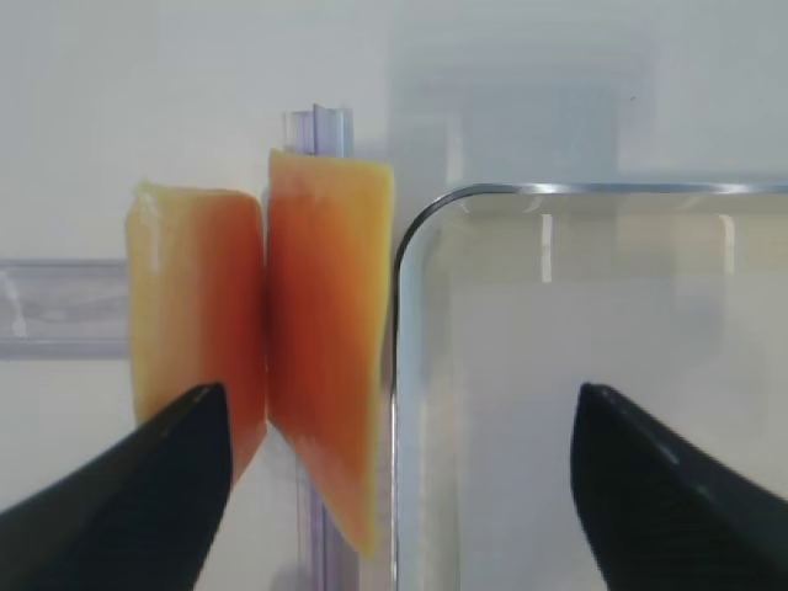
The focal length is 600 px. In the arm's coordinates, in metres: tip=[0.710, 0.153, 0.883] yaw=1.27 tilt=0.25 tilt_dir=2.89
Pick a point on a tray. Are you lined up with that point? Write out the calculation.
Tray: pixel (419, 369)
Where the gripper would land: (399, 316)
Gap right in the picture: about 0.007 m
Gap up in the picture: about -0.020 m
Picture right, in the arm's axes = (cos(yaw), sin(yaw)) = (cos(1.27), sin(1.27)) = (0.296, 0.955)
Picture up, in the arm's axes = (-sin(yaw), cos(yaw)) = (-0.955, 0.296)
Move = gap right * picture right + gap up * picture up = 0.007 * (0.296, 0.955) + (-0.020) * (-0.955, 0.296) = (0.021, 0.001) m
Target = tip + move = (0.710, 0.153) + (0.021, 0.001) = (0.731, 0.154) m
Distance to move = sqrt(0.021^2 + 0.001^2) = 0.021 m
Lined up (within 0.02 m)? 0.021 >= 0.02, so no
